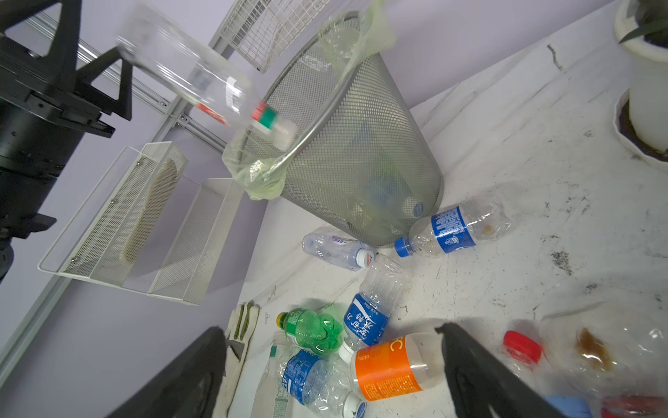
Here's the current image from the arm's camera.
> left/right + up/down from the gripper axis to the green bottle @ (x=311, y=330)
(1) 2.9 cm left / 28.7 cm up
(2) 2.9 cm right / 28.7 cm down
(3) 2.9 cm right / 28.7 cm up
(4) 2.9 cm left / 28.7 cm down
(4) 2.9 cm left / 28.7 cm down
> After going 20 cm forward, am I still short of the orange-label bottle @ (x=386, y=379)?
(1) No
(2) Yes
(1) No
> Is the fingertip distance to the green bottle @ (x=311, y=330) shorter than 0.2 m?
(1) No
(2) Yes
(1) No
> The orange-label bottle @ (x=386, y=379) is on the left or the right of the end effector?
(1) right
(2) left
(1) right
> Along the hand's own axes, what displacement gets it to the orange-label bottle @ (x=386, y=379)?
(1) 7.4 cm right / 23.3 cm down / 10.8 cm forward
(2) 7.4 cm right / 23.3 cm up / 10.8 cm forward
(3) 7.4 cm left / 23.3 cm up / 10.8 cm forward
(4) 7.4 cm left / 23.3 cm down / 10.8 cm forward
(1) 7.4 cm right / 23.3 cm down / 10.8 cm forward
